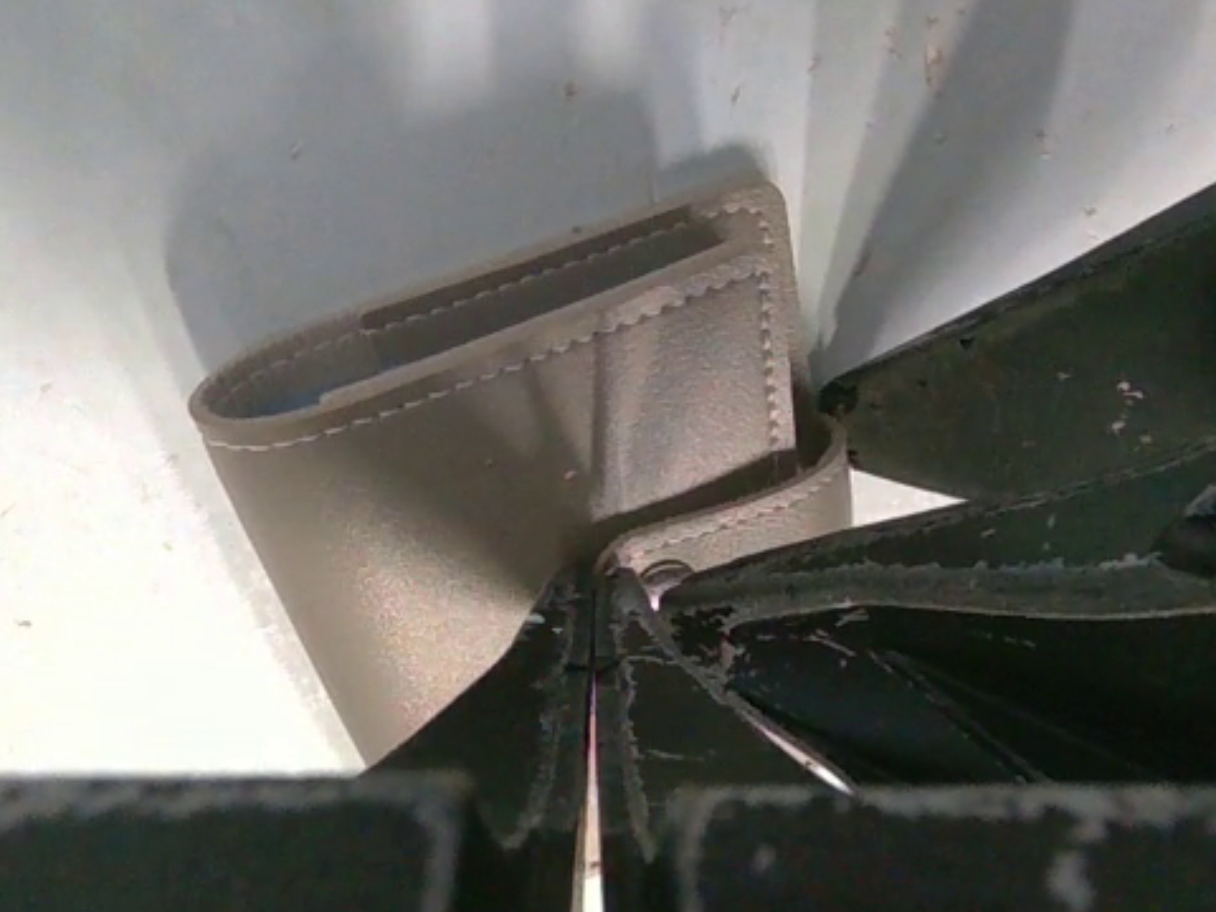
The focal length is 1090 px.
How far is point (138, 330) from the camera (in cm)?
12.9
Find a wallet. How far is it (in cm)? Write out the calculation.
Pixel: (543, 419)
Opposite edges: (269, 577), (796, 313)
Apparent size = sqrt((796 - 269)^2 + (577 - 313)^2) = 589 px
Real size: about 7.9 cm
Depth = focal length * real size / apparent size = 1090 * 7.9 / 589 = 14.6 cm
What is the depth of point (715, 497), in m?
0.155
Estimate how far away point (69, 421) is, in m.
0.132
